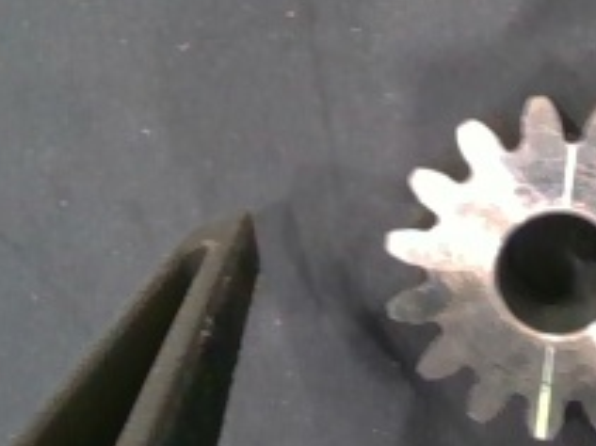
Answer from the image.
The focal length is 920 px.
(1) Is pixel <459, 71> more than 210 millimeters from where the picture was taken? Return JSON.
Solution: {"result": false}
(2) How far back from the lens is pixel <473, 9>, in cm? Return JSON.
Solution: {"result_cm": 12.9}
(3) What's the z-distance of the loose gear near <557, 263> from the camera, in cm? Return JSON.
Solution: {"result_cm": 12.1}
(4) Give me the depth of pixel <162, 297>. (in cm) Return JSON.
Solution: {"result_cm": 11.0}
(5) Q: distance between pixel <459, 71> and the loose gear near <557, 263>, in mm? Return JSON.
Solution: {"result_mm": 31}
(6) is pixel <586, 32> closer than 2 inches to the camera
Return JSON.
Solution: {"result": false}
